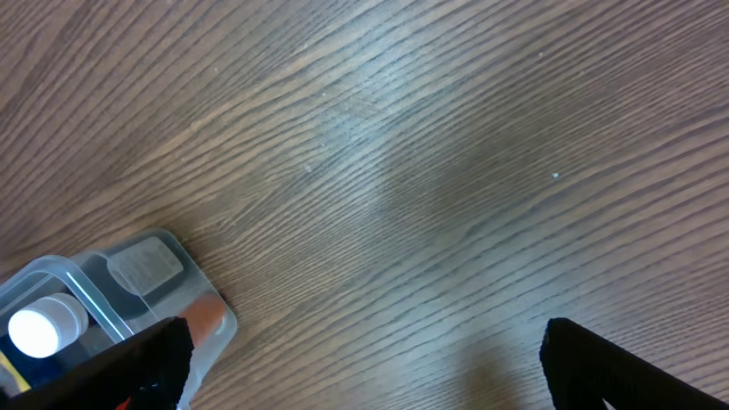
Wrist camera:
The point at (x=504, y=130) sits 244 millimeters from the camera.
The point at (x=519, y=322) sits 277 millimeters from the camera.
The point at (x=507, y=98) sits 239 millimeters from the camera.
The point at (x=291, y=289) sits 302 millimeters from the camera.
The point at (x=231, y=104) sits 270 millimeters from the camera.
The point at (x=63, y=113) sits 295 millimeters from the camera.
